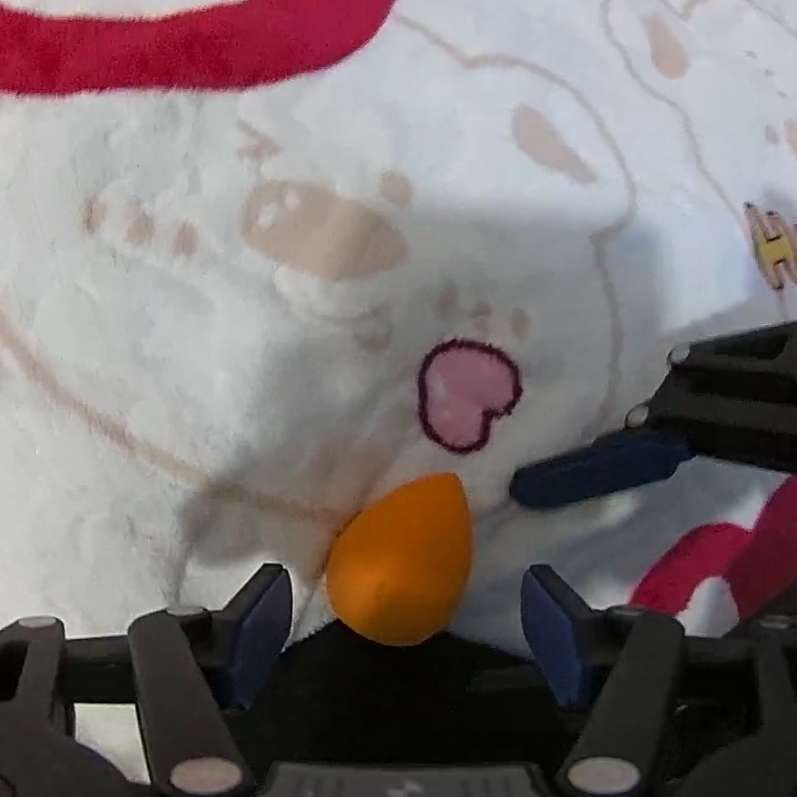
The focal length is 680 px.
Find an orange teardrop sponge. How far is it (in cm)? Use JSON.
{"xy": [401, 558], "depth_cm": 17.9}
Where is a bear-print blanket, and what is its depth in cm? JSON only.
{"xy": [30, 335], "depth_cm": 16.3}
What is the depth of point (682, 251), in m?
0.257
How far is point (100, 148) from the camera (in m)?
0.175
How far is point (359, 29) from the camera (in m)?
0.214
